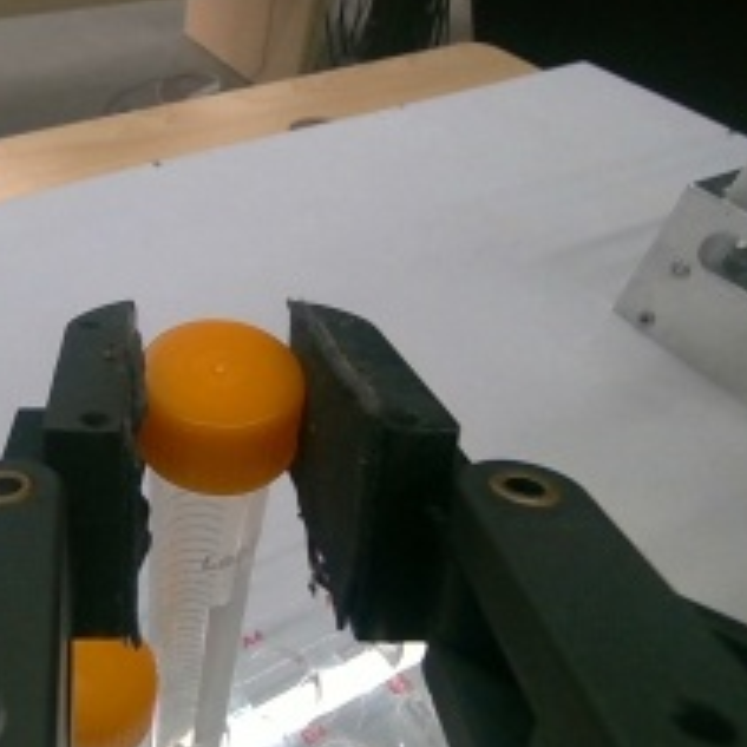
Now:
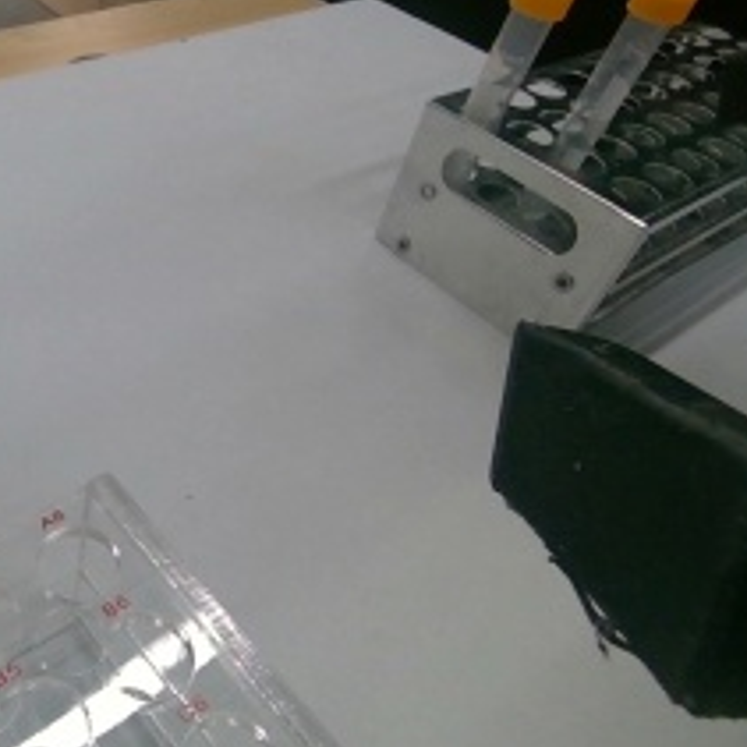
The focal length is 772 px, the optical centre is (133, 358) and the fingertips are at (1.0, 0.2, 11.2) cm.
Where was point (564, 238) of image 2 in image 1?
out of view
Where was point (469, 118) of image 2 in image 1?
[732, 202]
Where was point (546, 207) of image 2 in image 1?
out of view
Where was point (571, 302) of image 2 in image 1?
out of view
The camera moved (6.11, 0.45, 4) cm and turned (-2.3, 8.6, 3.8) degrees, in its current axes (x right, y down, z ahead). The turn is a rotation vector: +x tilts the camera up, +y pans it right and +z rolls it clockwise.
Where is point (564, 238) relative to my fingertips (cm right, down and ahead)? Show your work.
Same point in image 1: out of view, so can't triangulate
Depth by eye: about 30.4 cm
Right of the camera = (x - centre x) * depth / focal length = (564 - 133) * 30.4 / 772 = 17.0 cm
Down from the camera = (y - centre y) * depth / focal length = (238 - 358) * 30.4 / 772 = -4.7 cm
From the fingertips = (right, down, depth) - fingertips = (17.0, -4.7, 30.4) - (1.0, 0.2, 11.2) = (16.0, -4.9, 19.2) cm
Between the fingers? no
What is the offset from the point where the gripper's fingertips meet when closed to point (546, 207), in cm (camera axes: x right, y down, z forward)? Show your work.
Same point in image 1: out of view, so can't triangulate
Depth by eye: about 30.6 cm
Right of the camera = (x - centre x) * depth / focal length = (546 - 133) * 30.6 / 772 = 16.4 cm
Down from the camera = (y - centre y) * depth / focal length = (207 - 358) * 30.6 / 772 = -6.0 cm
From the fingertips = (right, down, depth) - fingertips = (16.4, -6.0, 30.6) - (1.0, 0.2, 11.2) = (15.4, -6.2, 19.4) cm
Between the fingers? no
